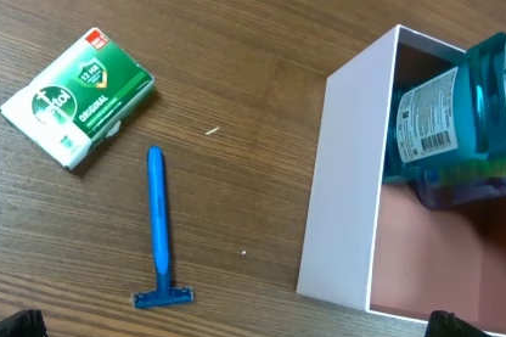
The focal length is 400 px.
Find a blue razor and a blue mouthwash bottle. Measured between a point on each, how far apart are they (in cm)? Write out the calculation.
Blue razor: at (169, 295), depth ≈ 27.7 cm
Blue mouthwash bottle: at (464, 117), depth ≈ 25.7 cm
Gap in the image plane ≈ 23.0 cm
Depth gap = 27.7 - 25.7 = 2.0 cm
Total distance = √(gap in the image plane² + depth gap²) = √(23.0² + 2.0²) = 23.1 cm
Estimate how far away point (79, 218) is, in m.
0.275
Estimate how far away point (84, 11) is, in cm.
29.6
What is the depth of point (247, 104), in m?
0.325
